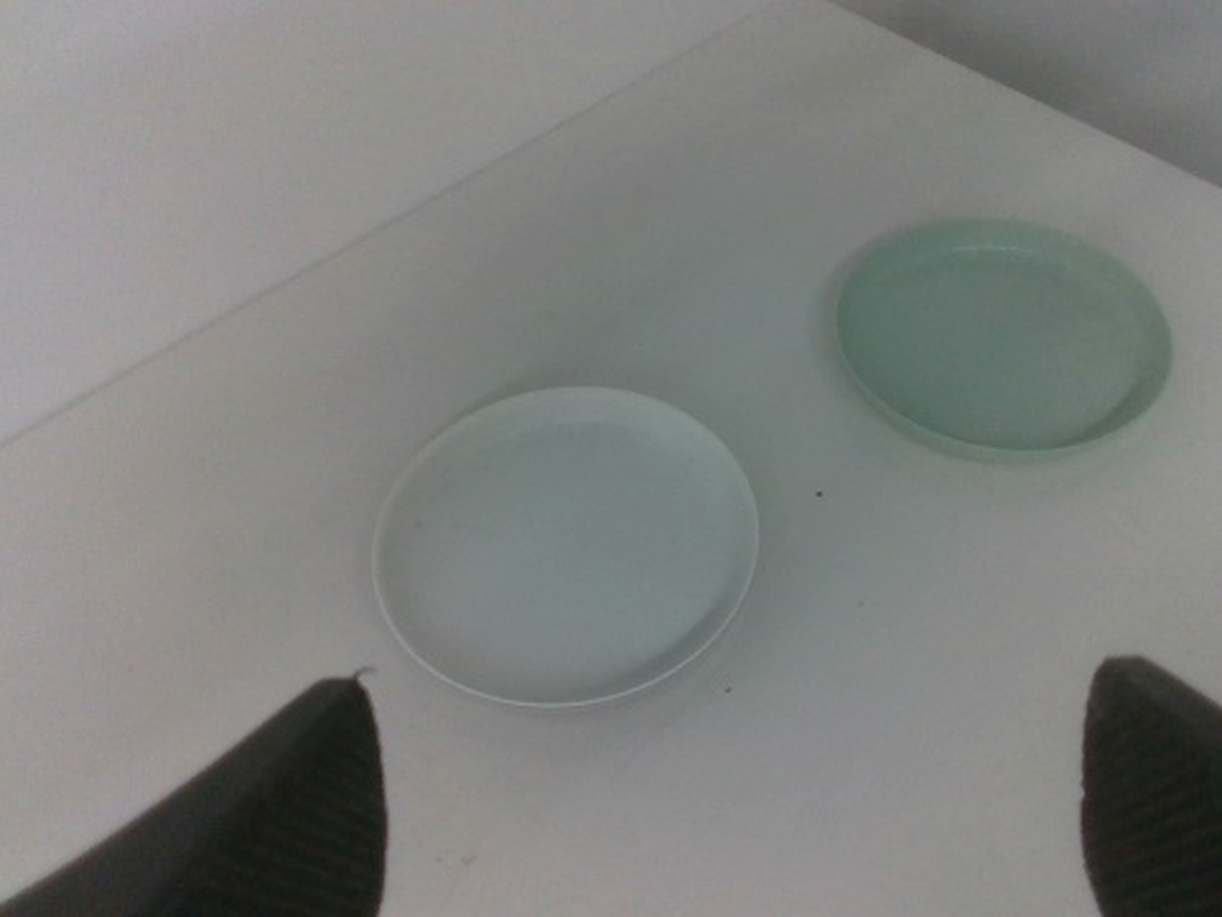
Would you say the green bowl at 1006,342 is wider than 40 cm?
No
